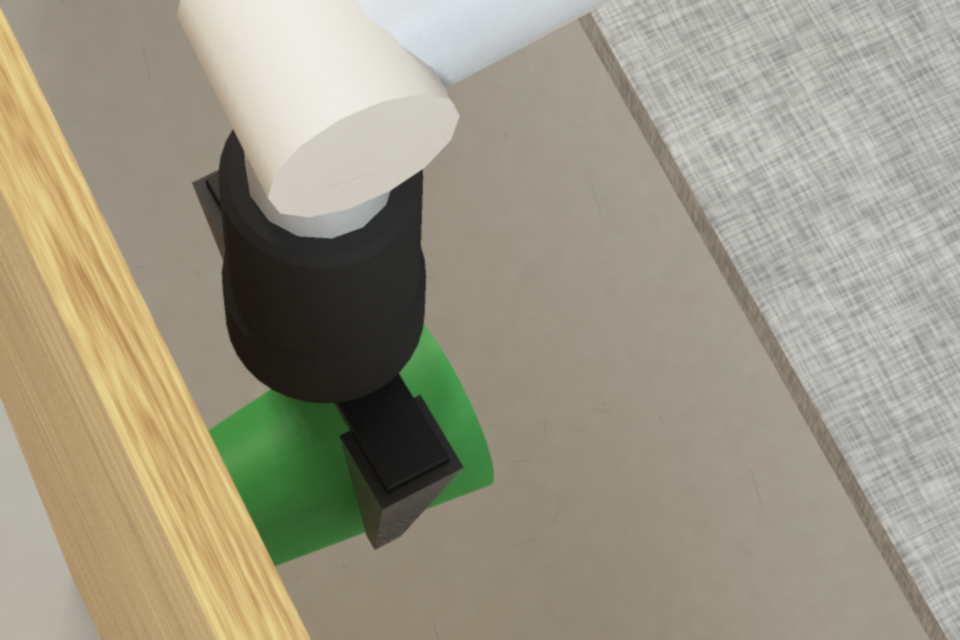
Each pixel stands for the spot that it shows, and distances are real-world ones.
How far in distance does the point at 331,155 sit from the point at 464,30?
0.05 meters

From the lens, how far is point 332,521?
4.008 feet

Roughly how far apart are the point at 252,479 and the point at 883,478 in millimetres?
286

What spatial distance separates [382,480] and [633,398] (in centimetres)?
110.9

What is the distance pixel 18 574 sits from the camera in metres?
2.16

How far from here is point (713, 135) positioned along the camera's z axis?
1.42 metres

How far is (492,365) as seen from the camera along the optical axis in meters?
2.21

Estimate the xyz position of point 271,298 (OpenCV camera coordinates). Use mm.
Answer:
(-65, -7, 1042)

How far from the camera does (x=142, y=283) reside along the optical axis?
224.0cm

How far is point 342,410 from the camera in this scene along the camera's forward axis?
111.1 centimetres

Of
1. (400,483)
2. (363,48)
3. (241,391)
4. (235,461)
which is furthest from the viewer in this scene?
(241,391)

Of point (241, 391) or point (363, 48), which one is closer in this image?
point (363, 48)

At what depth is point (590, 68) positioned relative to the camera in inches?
90.48

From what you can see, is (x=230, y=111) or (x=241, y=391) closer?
(x=230, y=111)

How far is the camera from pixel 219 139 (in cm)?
228.1

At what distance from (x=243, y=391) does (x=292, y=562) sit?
0.410 feet

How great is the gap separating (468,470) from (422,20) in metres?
0.33

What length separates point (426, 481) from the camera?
1.11 m

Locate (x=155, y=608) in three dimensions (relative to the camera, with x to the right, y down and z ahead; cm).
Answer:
(-10.3, 9.2, 105.6)

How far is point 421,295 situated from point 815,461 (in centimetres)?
112.4

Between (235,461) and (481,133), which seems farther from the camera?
(481,133)

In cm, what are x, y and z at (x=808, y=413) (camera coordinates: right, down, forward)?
(13.7, 3.9, 138.3)

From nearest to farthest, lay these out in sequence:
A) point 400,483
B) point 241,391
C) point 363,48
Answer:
1. point 363,48
2. point 400,483
3. point 241,391
